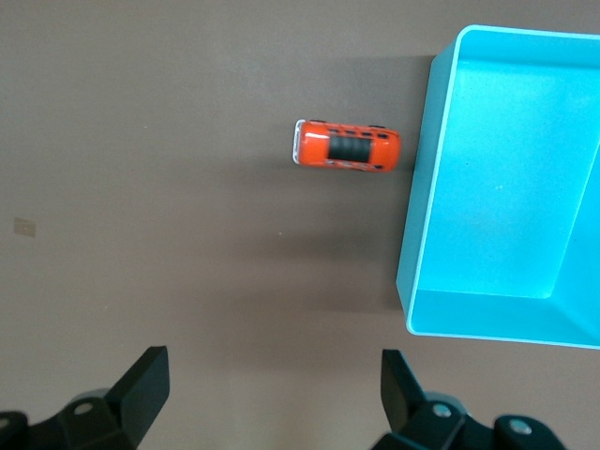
Is pixel column 461, row 386 or is pixel column 113, row 189 the farther one from the camera?

pixel column 461, row 386

which one closer to camera, pixel column 194, row 107 or pixel column 220, row 399?

pixel column 194, row 107

How far is pixel column 574, row 238 from me, looking through this camera? Report lengths in millimetres. A rough figure will do. Leave out the unit.

465

Please report the distance between the lens and pixel column 551, row 81. Report lengths in millimetres. A rough figure will do. Leave out the unit.

426

Need depth of pixel column 191, row 275 from the camera. Report lengths in millimetres. A rough figure will do. Leave out the unit.

508

